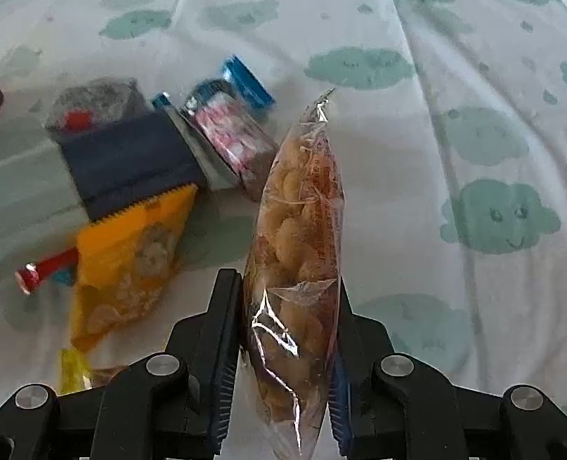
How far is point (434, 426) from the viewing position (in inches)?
2.60

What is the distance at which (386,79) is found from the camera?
0.848 feet

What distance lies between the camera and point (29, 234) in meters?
0.17

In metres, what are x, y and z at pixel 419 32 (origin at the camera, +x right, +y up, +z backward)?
(0.100, 0.141, -0.281)

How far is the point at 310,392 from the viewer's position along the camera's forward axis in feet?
0.31

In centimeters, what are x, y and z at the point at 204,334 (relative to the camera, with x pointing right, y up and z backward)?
(-1.7, -2.3, -9.3)

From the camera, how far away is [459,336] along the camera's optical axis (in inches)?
6.93

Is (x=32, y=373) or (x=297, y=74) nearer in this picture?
(x=32, y=373)

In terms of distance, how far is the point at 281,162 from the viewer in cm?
11.7

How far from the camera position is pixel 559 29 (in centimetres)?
27.8

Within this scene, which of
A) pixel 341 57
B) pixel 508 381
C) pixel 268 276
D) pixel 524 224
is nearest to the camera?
pixel 268 276

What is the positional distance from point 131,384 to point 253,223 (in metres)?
0.14

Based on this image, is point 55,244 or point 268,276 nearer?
point 268,276

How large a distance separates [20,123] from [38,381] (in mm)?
195

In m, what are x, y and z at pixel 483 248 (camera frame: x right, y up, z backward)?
(0.097, -0.011, -0.195)

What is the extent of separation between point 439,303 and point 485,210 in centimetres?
5.8

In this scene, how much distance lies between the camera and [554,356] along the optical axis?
164 mm

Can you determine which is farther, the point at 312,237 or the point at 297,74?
the point at 297,74

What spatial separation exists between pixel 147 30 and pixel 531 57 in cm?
30.2

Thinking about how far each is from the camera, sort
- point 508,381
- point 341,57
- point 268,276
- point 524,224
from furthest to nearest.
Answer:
point 341,57
point 524,224
point 508,381
point 268,276

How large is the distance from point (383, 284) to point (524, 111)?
5.92 inches

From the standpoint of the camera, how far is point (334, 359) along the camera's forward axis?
90mm

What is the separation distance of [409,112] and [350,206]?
7.6 centimetres
